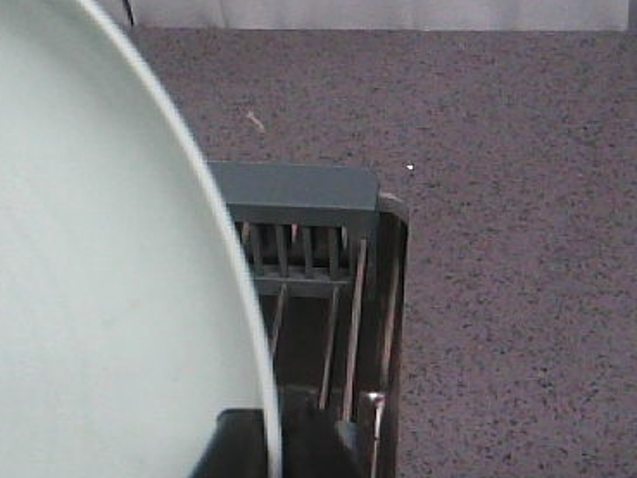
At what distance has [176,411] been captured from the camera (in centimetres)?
14.7

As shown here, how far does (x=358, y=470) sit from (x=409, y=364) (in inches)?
13.13

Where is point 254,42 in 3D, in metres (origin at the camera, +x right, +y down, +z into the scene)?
(-0.047, -0.146, 0.636)

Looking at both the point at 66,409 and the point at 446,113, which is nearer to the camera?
the point at 66,409

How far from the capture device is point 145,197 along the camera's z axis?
5.86 inches

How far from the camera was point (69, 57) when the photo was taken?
0.149 meters

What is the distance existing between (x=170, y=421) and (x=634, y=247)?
1.235 feet

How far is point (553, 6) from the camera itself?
1.997 ft

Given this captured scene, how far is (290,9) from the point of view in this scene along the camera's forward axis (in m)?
0.636

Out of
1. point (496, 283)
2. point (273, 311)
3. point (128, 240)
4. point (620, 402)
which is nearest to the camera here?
point (128, 240)

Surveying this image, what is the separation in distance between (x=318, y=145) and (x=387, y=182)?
5.7 cm

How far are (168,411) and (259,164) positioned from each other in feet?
1.298

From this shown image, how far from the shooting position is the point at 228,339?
0.443 ft

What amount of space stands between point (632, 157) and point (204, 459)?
0.470 metres

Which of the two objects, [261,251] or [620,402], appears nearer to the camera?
[620,402]

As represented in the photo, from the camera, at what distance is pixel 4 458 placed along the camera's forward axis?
0.155m

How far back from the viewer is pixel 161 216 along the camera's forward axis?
148 millimetres

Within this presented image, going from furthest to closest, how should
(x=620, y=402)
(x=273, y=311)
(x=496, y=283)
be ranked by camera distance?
(x=273, y=311)
(x=496, y=283)
(x=620, y=402)

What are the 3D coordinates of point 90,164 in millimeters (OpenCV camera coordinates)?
(-41, -13, 151)

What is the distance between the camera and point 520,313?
1.456 feet

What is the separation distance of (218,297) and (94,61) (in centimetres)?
4.7

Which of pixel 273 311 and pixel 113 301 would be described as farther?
pixel 273 311

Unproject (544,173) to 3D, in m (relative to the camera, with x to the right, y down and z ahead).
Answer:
(0.133, -0.039, 0.515)
